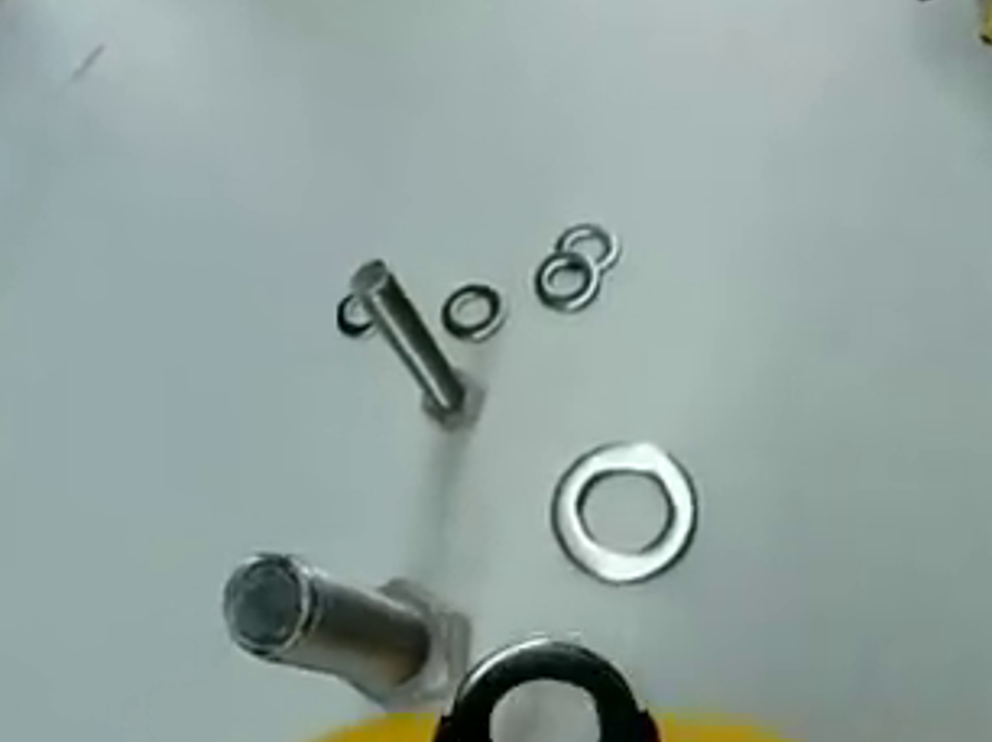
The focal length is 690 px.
How wide is the washer at (x=611, y=565) from the gripper's point of view? Report lengths in cm. Format: JSON
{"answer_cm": 3.6}

Need depth of the washer at (x=611, y=565) from the camera. Report lengths in cm. Format: JSON
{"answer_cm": 16.4}

